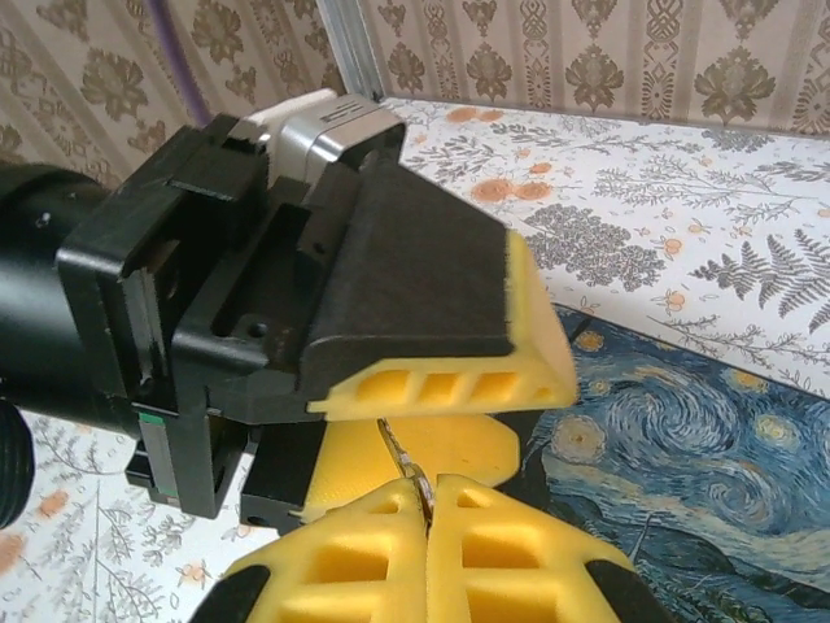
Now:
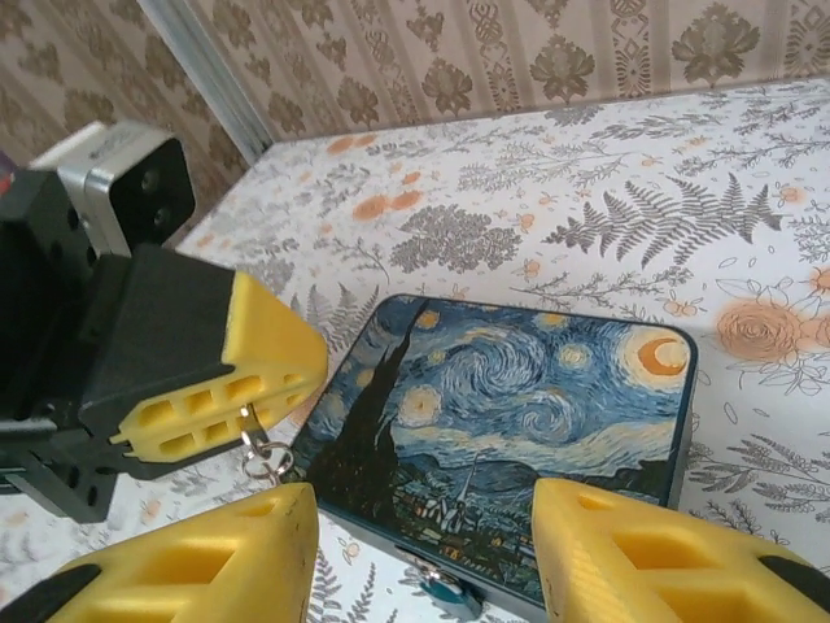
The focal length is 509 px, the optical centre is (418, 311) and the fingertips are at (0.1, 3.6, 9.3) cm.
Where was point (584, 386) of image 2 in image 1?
[789, 470]
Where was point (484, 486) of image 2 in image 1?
[659, 555]
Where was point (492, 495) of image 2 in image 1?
[669, 569]
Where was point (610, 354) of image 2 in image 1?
[823, 441]
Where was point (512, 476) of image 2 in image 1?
[696, 555]
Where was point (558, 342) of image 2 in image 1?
[754, 408]
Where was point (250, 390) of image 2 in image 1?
[493, 395]
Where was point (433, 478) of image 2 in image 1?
[595, 528]
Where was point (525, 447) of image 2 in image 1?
[713, 523]
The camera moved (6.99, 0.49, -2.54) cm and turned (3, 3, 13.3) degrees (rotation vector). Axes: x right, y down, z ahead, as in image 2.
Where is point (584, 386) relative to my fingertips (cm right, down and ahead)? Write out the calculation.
Same point in image 1: (789, 470)
Lens distortion: small
Without the rotation = (789, 470) rotated by (-3, -3, -13.3) degrees = (783, 408)
Shift in x = 783 - 584 = 199 px
Pixels from centre = 783 - 418 = 365 px
Depth = (focal length * move right - pixels from centre * move ahead) / shift = (509 * 6.99 - 365 * (-2.54)) / 199 = (3557.91 - (-927.1)) / 199 = 4485.01 / 199 = 22.5 cm
Right of the camera = (x - centre x) * depth / focal length = (584 - 418) * 22.5 / 509 = 7.3 cm
Down from the camera = (y - centre y) * depth / focal length = (386 - 311) * 22.5 / 509 = 3.3 cm
From the fingertips = (right, down, depth) - fingertips = (7.3, 3.3, 22.5) - (0.1, 3.6, 9.3) = (7.2, -0.3, 13.2) cm
Would closing now pinch that exact spot? no
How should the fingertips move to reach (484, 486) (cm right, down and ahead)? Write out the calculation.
Same point in image 1: (659, 555)
Lens distortion: small
Without the rotation = (659, 555) rotated by (-3, -3, -13.3) degrees = (685, 522)
Shift in x = 685 - 484 = 201 px
Pixels from centre = 685 - 418 = 267 px
Depth = (focal length * move right - pixels from centre * move ahead) / shift = (509 * 6.99 - 267 * (-2.54)) / 201 = (3557.91 - (-678.18)) / 201 = 4236.09 / 201 = 21.1 cm
Right of the camera = (x - centre x) * depth / focal length = (484 - 418) * 21.1 / 509 = 2.7 cm
Down from the camera = (y - centre y) * depth / focal length = (486 - 311) * 21.1 / 509 = 7.3 cm
From the fingertips = (right, down, depth) - fingertips = (2.7, 7.3, 21.1) - (0.1, 3.6, 9.3) = (2.6, 3.7, 11.8) cm
Would closing now pinch that exact spot? no
